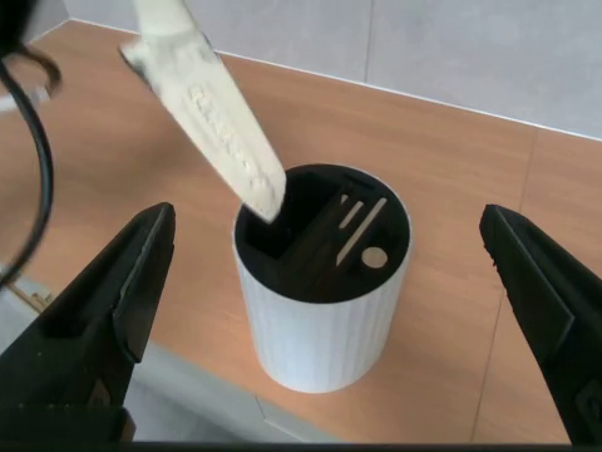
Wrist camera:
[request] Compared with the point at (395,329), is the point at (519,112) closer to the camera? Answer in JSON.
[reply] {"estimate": false}
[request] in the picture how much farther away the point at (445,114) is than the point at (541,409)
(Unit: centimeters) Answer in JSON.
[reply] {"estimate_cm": 34.0}
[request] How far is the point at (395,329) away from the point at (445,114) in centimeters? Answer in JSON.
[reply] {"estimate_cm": 46.2}
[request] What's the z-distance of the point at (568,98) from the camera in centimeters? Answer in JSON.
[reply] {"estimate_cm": 63.7}
